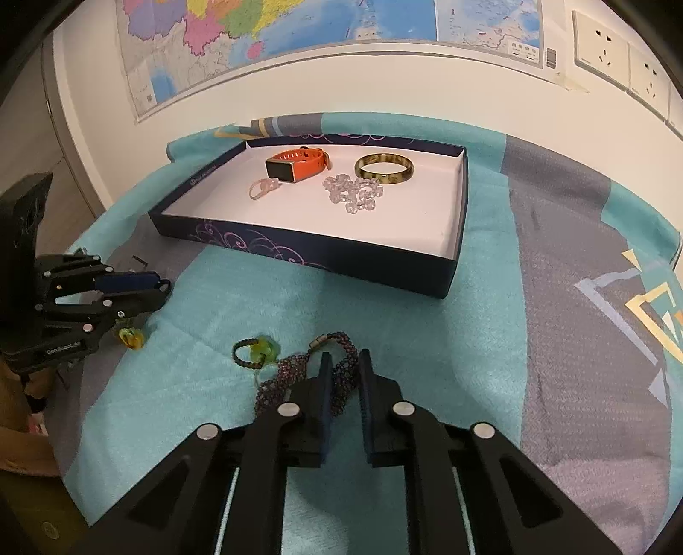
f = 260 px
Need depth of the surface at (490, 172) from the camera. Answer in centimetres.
23.9

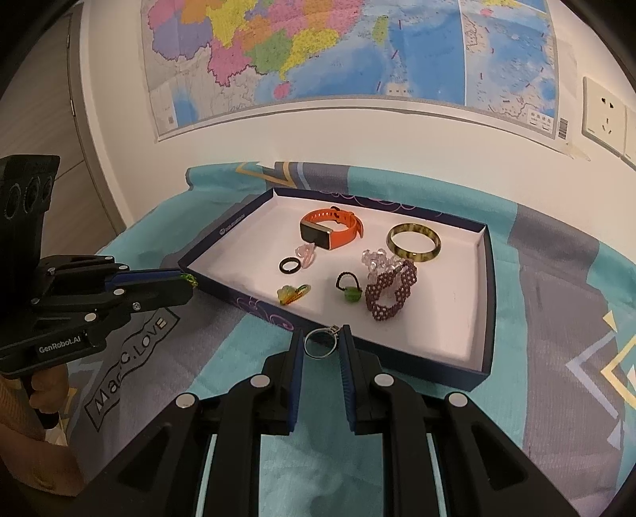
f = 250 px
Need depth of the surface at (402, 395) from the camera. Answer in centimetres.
7.0

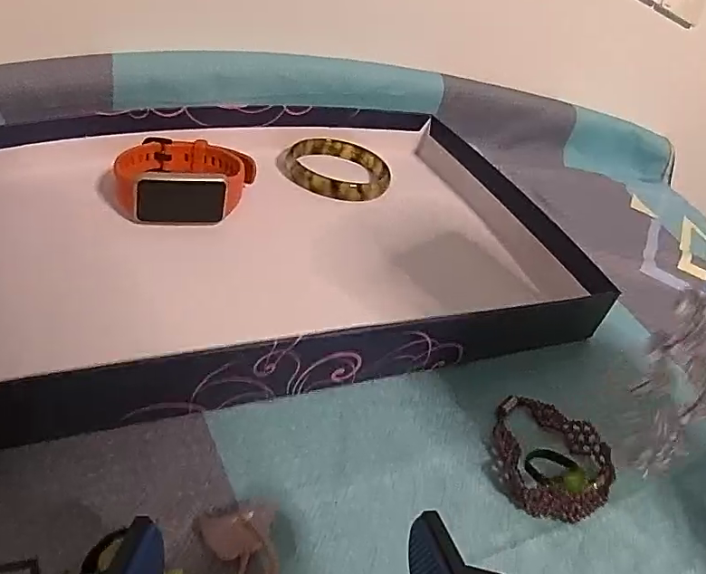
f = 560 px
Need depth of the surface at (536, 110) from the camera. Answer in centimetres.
49.1

